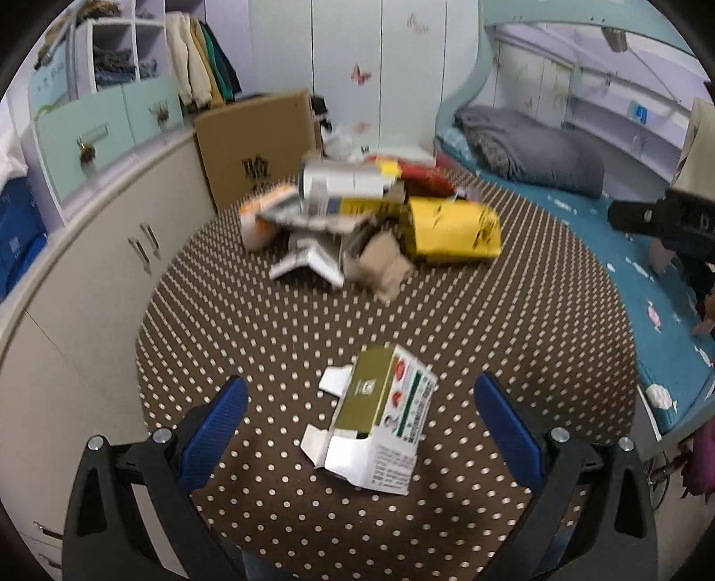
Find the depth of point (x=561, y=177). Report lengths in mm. 1087 millimetres.
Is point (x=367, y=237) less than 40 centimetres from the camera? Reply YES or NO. YES.
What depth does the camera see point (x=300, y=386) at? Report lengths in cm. 18.2 centimetres.
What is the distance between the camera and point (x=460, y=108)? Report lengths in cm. 140.0 centimetres.
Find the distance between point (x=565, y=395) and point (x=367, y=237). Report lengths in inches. 9.1 inches.
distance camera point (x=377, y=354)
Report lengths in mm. 152 millimetres.
